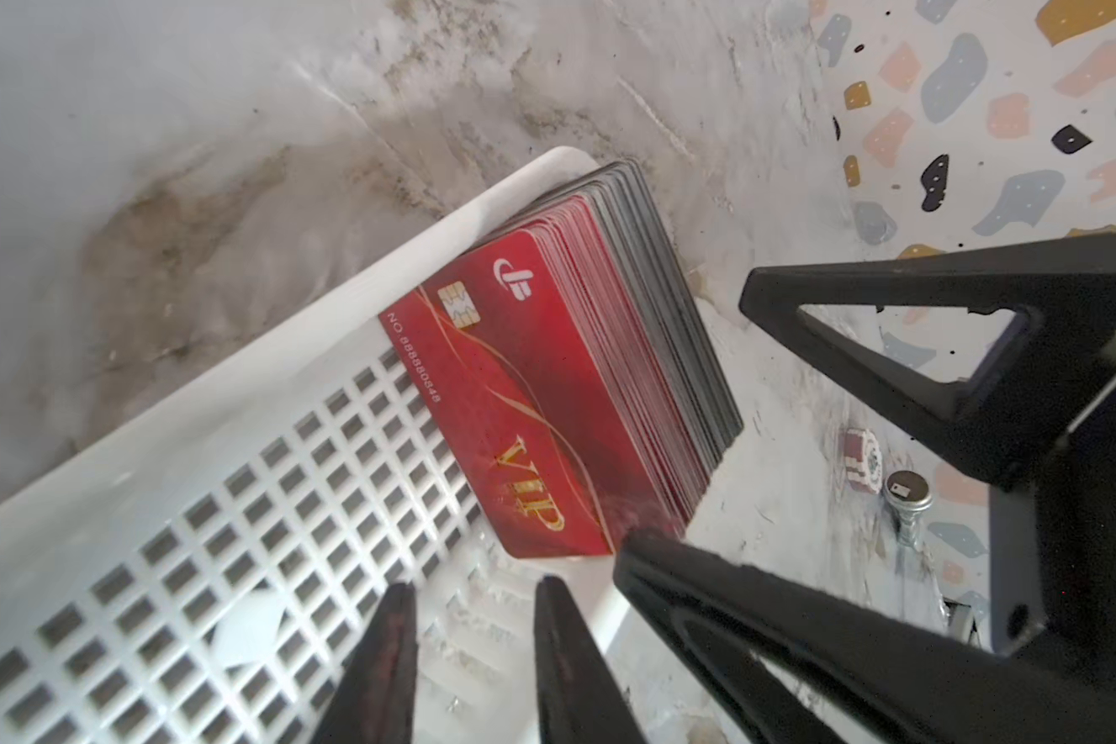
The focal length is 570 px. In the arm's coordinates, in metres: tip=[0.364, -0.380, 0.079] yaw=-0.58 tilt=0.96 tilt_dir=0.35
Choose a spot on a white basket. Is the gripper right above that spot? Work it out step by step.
White basket: pixel (28, 652)
Spot straight below the gripper: (321, 560)
Offset right in the picture ≈ -0.055 m
Offset up in the picture ≈ -0.009 m
Picture right, in the arm's axes = (cos(yaw), sin(yaw)) = (cos(-0.58), sin(-0.58)) = (0.836, -0.548)
Picture up, in the arm's axes = (-sin(yaw), cos(yaw)) = (0.548, 0.836)
Move = offset right × picture right + offset up × picture up = -0.055 × (0.836, -0.548) + (-0.009) × (0.548, 0.836) = (-0.051, 0.023) m
Target = tip + move = (0.364, -0.380) + (-0.051, 0.023) = (0.313, -0.357) m
Distance to move = √((-0.051)² + 0.023²) = 0.056 m
Lined up (within 0.02 m)? 0.056 ≥ 0.02, so no
